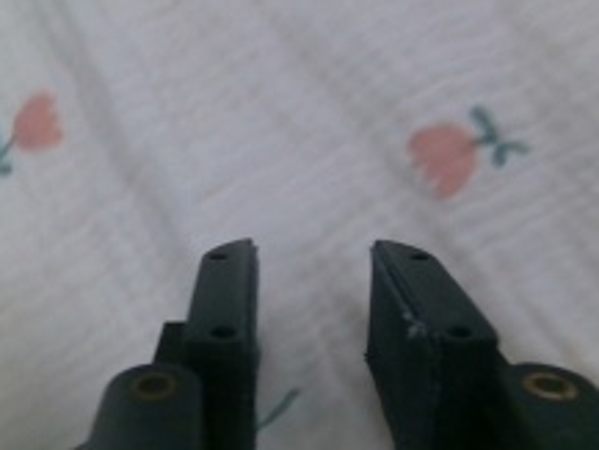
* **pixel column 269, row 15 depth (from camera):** 15.3 cm
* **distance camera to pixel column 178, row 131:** 14.1 cm
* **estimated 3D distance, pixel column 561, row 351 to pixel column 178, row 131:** 9.4 cm
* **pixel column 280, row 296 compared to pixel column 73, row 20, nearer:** Pixel column 280, row 296
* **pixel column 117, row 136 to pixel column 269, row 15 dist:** 4.9 cm
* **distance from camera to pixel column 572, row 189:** 13.0 cm
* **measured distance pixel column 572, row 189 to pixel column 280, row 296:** 6.5 cm
